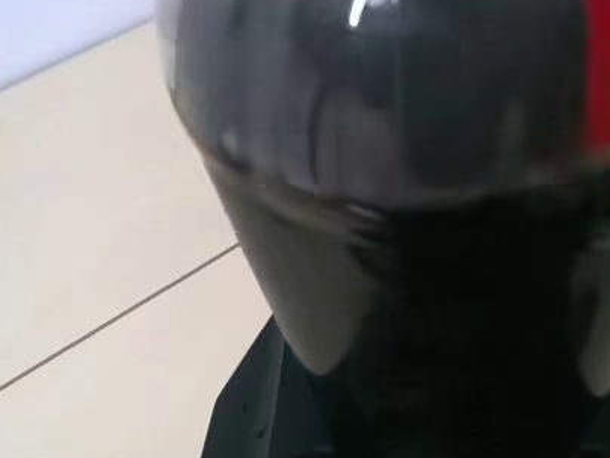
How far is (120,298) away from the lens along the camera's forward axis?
0.849 feet

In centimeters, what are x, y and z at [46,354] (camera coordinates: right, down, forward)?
(-10.3, 5.0, 24.8)

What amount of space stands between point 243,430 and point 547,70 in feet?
0.151

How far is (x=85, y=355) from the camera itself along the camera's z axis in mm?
240

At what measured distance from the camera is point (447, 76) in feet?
0.145

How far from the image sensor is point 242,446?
0.204ft

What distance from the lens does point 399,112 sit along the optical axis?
0.150 feet

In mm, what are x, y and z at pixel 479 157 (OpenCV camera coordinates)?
(13, -5, 45)

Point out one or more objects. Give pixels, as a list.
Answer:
- drink (453, 238)

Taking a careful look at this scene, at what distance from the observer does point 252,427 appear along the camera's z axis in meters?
0.064

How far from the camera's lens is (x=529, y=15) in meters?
0.043

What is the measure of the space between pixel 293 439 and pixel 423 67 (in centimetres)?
4.0

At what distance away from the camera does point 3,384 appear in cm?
24.3
